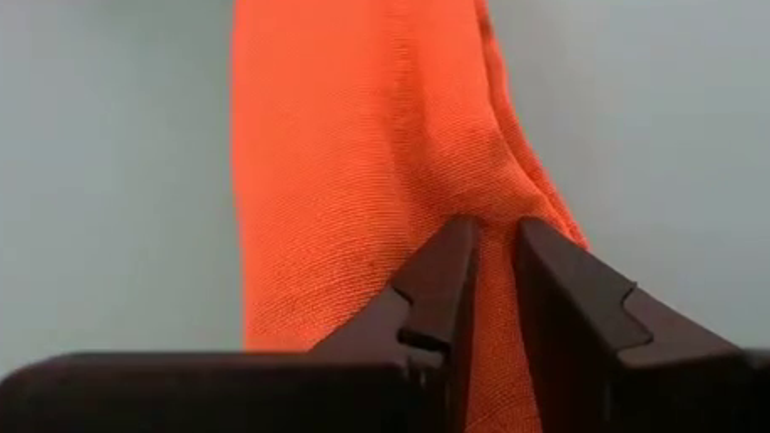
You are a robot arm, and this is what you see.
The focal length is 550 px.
Q: Aligning with the towel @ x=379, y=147. Lateral correction? Vertical correction? I need it in millimetres.
A: left 23 and up 15
Q: How much farther forward along the approach axis is the towel than the fingertips? I need it in millimetres. Digits only.
A: 12
